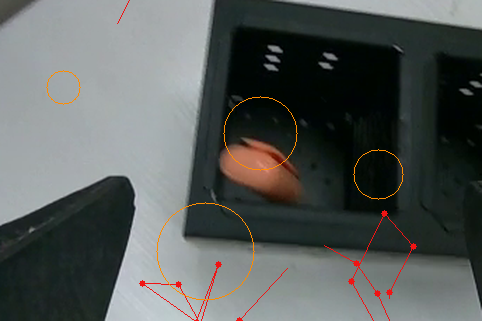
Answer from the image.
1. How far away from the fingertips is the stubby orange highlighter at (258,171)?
7.2 centimetres
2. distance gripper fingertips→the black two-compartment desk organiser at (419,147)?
10.1 centimetres
